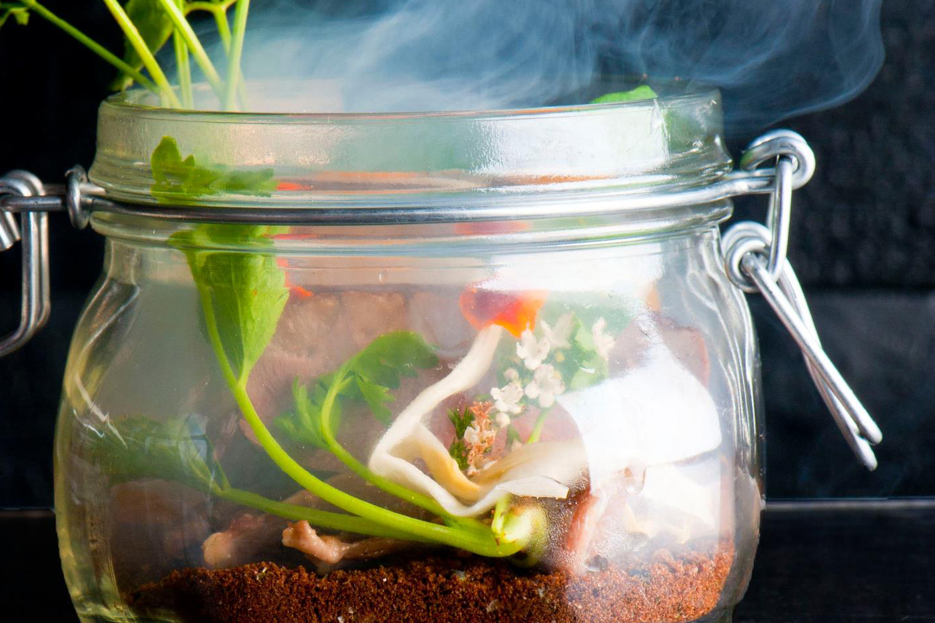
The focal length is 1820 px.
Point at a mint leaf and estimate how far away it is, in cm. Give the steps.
Pixel: (225, 252)
Edge pixels: (169, 136), (261, 352)
Size in pixels = √((261 - 169)² + (352 - 136)²) = 235 px
True size ≈ 3.2 cm
Distance = focal length × true size / size in pixels = 1820 × 3.2 / 235 = 24.8 cm
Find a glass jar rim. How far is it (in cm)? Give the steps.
Pixel: (418, 149)
Edge pixels: (94, 160), (721, 149)
Size in pixels = √((721 - 94)² + (160 - 149)²) = 627 px
True size ≈ 8.4 cm
Distance = focal length × true size / size in pixels = 1820 × 8.4 / 627 = 24.4 cm
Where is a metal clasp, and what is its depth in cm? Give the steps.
Pixel: (782, 284)
Edge pixels: (749, 146), (870, 469)
Size in pixels = √((870 - 749)² + (469 - 146)²) = 345 px
True size ≈ 5.1 cm
Distance = focal length × true size / size in pixels = 1820 × 5.1 / 345 = 26.9 cm
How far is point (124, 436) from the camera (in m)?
0.254
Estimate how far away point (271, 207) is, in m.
0.245
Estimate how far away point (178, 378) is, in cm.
25.2
